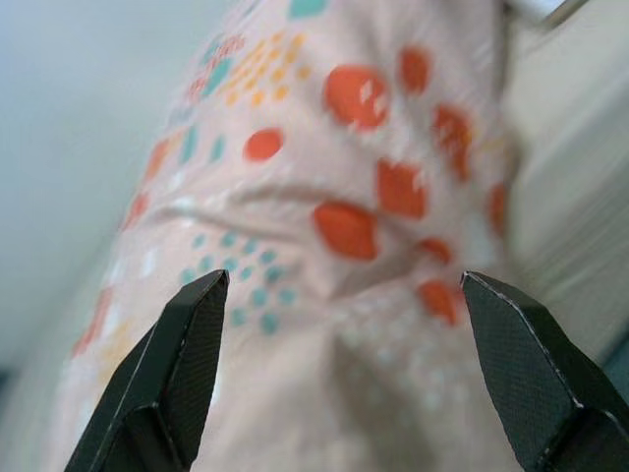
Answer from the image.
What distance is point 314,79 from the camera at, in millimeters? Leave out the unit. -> 233
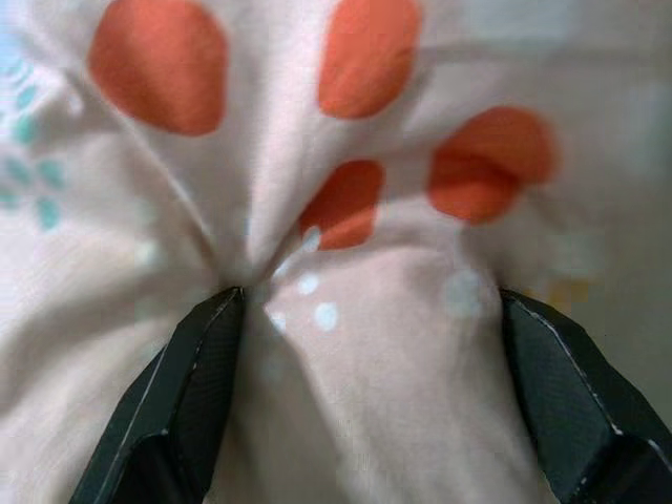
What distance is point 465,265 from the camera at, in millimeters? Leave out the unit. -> 92
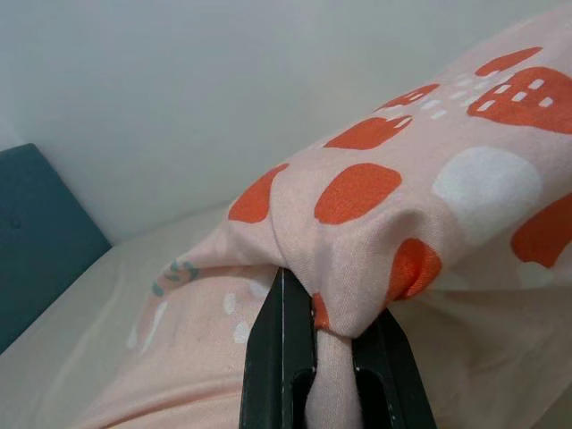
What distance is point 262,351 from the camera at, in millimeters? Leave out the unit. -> 69
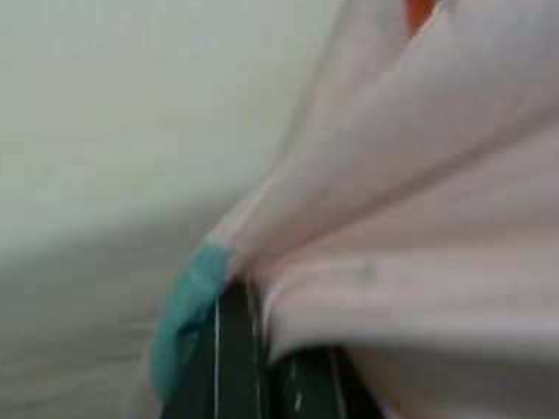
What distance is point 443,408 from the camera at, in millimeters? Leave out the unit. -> 97
